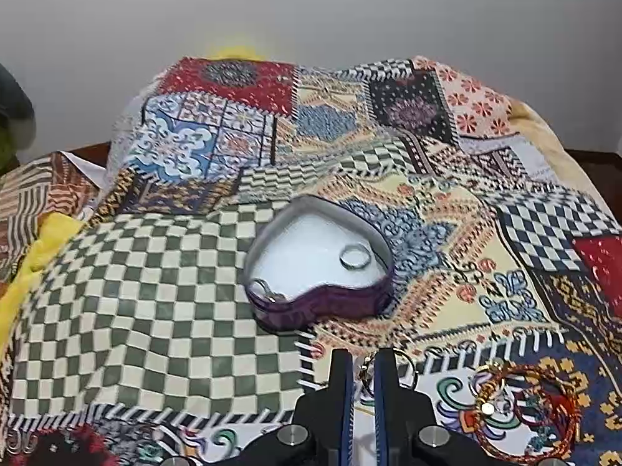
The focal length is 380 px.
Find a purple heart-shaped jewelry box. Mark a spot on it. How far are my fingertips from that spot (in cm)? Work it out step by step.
Where the fingertips would meet: pixel (364, 364), depth ~ 13.1 cm
Purple heart-shaped jewelry box: pixel (276, 314), depth ~ 24.0 cm
Forward = object depth - fingertip depth = 24.0 - 13.1 = 10.9 cm
Right of the fingertips ~ -5.7 cm
Down from the fingertips ~ -0.3 cm
Total distance = sqrt(forward**2 + right**2 + down**2) = sqrt(10.9**2 + (-5.7)**2 + (-0.3)**2) = 12.3 cm
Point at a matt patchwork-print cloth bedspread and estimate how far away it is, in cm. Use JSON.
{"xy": [138, 359], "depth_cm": 20.5}
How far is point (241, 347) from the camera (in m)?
0.238
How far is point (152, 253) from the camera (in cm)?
26.8
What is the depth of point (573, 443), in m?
0.159
